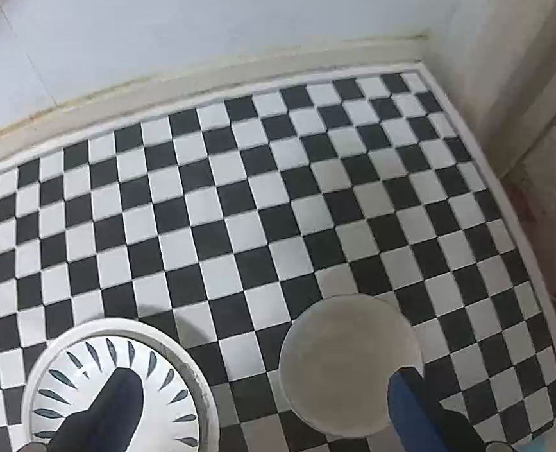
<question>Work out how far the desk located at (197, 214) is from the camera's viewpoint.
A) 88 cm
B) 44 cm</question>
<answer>B) 44 cm</answer>
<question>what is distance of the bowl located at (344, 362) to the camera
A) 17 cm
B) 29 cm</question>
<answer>B) 29 cm</answer>
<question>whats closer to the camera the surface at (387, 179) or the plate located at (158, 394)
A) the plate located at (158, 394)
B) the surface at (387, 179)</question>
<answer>A) the plate located at (158, 394)</answer>
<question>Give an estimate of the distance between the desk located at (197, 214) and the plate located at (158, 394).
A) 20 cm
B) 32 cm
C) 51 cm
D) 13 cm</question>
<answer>A) 20 cm</answer>
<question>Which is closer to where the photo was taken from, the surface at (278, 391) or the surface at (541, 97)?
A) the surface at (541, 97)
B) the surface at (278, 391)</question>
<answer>B) the surface at (278, 391)</answer>
